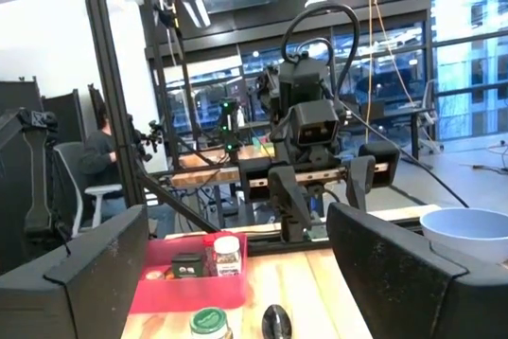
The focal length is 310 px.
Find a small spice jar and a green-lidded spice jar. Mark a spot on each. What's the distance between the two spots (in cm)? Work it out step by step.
Small spice jar: at (227, 245), depth ≈ 55.8 cm
Green-lidded spice jar: at (214, 325), depth ≈ 34.6 cm
Offset across the image ≈ 4.4 cm
Depth offset = 55.8 - 34.6 = 21.2 cm
Straight-line distance = √(offset across the image² + depth offset²) = √(4.4² + 21.2²) = 21.7 cm
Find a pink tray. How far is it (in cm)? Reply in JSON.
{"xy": [189, 294], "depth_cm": 54.0}
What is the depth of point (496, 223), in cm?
56.8
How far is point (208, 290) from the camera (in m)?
0.53
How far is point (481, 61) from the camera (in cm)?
424.0
